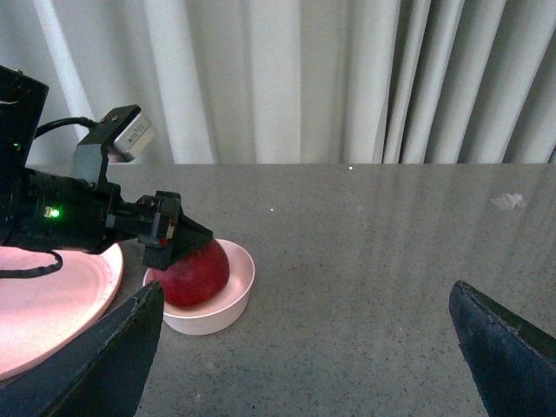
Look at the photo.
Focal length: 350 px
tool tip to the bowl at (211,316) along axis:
6.6 inches.
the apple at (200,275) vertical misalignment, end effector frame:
Down 6.2 inches.
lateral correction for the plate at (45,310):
Left.
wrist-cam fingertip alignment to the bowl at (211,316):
Left 2.9 inches / down 7.5 inches.
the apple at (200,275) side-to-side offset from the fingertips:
Left 3.4 inches.
